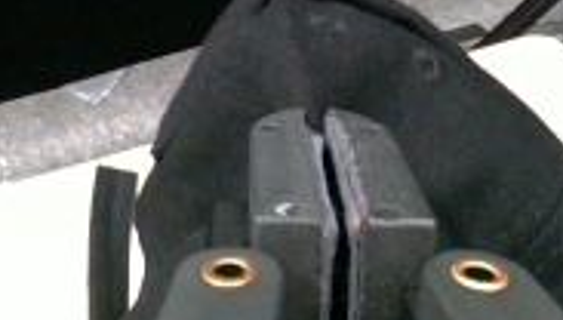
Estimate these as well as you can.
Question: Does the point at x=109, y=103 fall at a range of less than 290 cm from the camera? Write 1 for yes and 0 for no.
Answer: 1

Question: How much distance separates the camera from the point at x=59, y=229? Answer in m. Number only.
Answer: 0.484

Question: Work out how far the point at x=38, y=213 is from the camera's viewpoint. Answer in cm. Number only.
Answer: 49.4

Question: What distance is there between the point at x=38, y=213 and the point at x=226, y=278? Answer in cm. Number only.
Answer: 45.9

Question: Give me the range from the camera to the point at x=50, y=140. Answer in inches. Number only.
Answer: 53.4

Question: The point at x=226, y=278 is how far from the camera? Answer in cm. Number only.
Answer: 7.1

